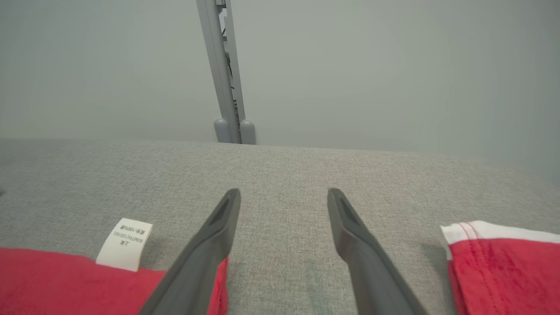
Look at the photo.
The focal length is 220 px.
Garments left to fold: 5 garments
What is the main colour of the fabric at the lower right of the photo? The fabric at the lower right is mainly red.
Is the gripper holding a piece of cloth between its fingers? No, there is no cloth held between the fingers.
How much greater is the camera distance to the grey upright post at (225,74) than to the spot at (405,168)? 27.5 centimeters
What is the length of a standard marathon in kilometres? About 42.2 kilometres
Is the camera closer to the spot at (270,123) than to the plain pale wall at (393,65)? no
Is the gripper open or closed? It is open.
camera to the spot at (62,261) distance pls 13.8 centimeters
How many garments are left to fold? There are 5 garments left to fold.
